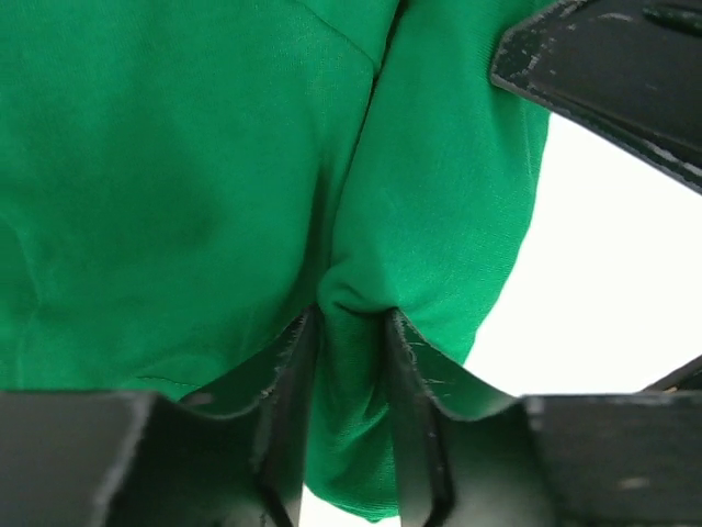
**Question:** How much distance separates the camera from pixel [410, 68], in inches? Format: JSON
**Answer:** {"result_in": 5.1}

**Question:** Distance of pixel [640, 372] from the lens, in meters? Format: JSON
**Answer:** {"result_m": 0.254}

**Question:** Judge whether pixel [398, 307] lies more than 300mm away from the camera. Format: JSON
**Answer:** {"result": false}

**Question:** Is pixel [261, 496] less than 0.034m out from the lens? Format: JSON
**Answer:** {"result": false}

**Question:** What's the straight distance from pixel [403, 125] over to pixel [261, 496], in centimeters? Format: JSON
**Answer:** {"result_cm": 10.8}

